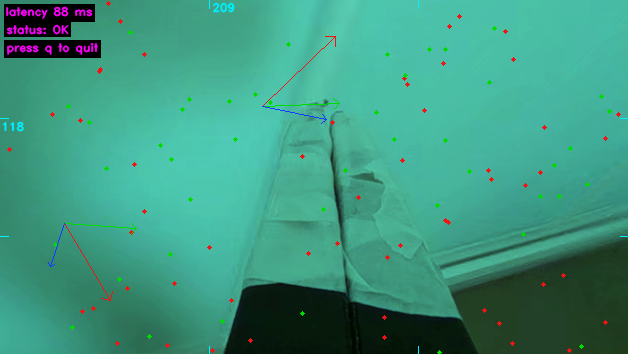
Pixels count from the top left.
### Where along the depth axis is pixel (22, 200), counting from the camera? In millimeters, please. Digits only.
377

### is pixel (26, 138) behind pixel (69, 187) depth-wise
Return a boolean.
false

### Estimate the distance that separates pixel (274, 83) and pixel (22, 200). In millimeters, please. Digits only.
226

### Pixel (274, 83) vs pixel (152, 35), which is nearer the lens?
pixel (152, 35)

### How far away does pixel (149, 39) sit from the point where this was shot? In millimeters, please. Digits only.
304

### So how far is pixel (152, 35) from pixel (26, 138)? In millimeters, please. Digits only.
124

